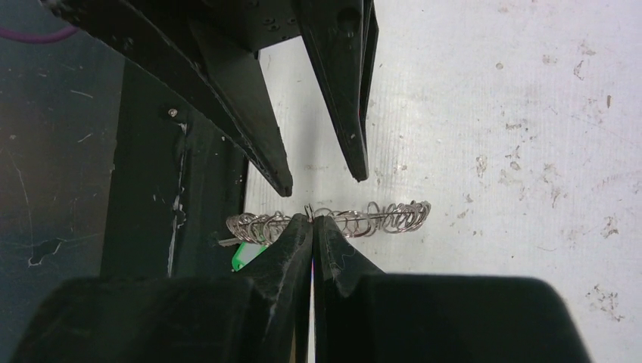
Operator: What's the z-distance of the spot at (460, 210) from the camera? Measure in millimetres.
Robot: ~314 mm
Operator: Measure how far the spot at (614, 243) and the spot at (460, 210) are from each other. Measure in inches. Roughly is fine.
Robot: ~6 in
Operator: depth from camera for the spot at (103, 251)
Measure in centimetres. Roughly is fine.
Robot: ~32 cm
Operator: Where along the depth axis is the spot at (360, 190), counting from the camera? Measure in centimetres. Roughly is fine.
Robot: ~32 cm
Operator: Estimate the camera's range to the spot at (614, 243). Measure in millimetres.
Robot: ~308 mm
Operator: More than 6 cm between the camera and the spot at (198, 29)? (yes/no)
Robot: yes
